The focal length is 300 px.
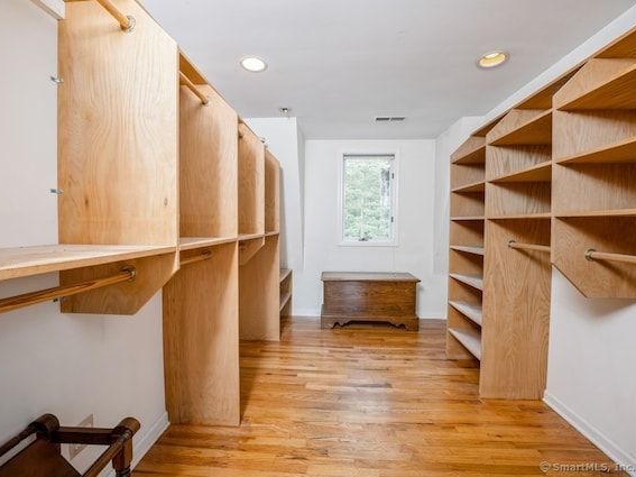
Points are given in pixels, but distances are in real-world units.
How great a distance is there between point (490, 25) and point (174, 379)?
2.51 m

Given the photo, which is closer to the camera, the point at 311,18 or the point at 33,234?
the point at 33,234

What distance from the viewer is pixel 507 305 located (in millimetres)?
1953

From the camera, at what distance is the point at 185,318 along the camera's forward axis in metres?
1.64

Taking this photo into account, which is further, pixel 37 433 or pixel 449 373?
pixel 449 373

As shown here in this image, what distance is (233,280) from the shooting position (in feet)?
5.33

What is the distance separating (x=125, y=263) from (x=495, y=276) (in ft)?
6.70

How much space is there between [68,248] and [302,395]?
5.36ft

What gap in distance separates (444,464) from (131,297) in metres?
1.57

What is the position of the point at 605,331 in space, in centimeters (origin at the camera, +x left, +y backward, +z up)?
(-146, -155, -47)

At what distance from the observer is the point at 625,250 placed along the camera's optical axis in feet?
4.60

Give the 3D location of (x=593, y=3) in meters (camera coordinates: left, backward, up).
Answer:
(-1.26, -1.39, 1.08)

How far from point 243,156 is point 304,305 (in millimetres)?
2169

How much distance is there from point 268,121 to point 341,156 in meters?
1.09

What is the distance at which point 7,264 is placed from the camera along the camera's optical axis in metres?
0.51

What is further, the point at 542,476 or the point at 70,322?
the point at 542,476

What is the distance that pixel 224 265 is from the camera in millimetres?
1632

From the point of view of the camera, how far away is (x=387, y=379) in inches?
86.8

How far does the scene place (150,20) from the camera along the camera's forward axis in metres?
0.95

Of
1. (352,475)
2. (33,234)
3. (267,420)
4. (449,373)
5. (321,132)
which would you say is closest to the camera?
(33,234)

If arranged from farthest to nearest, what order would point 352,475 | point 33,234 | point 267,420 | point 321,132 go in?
1. point 321,132
2. point 267,420
3. point 352,475
4. point 33,234

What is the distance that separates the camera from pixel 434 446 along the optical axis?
5.08ft

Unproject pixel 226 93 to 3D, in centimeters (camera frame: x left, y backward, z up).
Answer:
(72, -234, 113)
